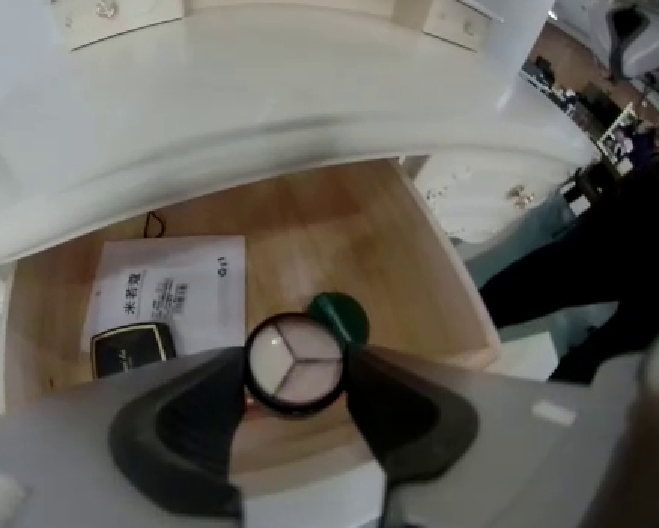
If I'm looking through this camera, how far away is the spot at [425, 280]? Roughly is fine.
The depth is 18 cm.
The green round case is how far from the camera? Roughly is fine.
19 cm.
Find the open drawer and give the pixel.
[324, 220]
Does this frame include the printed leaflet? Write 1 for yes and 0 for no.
1
